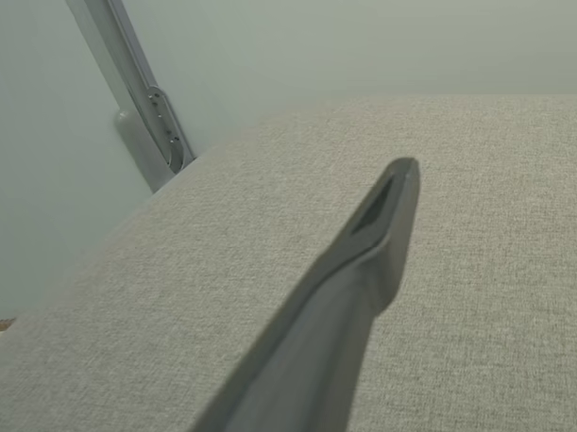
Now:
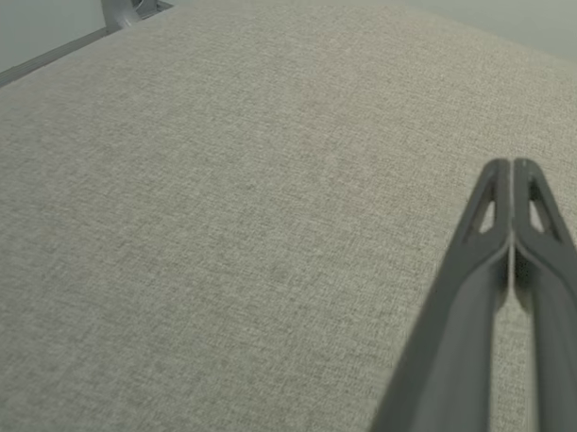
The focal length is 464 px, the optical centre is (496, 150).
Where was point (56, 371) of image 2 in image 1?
out of view
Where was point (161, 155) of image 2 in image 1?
[154, 344]
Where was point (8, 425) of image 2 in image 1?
out of view
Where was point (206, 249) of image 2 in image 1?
out of view
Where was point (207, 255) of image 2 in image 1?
out of view
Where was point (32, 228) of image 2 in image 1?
out of view
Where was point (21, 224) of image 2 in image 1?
out of view
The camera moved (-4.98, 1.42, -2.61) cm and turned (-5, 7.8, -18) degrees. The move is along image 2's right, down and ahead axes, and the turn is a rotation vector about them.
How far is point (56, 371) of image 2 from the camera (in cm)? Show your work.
Match in image 1: out of view, so can't triangulate
Depth ≈ 15.3 cm
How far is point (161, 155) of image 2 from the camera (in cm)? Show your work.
Match in image 1: (154, 344)
Lens distortion: too large to triangulate
Depth ≈ 23.1 cm
